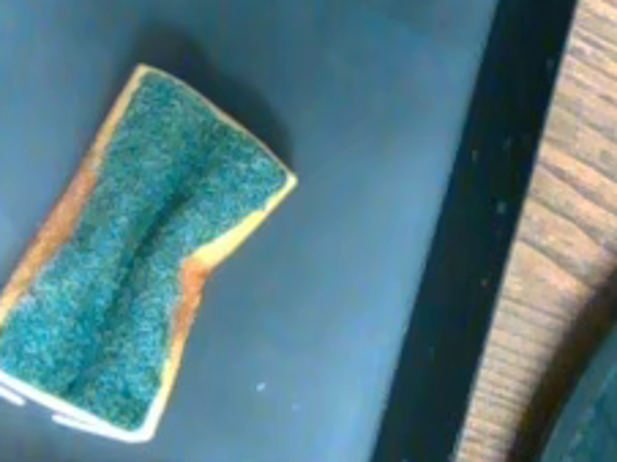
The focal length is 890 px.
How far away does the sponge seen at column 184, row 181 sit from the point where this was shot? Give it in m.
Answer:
Roughly 0.238 metres.
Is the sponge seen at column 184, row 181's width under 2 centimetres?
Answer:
no
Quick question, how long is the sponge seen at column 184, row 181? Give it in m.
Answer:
I'd put the sponge seen at column 184, row 181 at 0.090 metres.
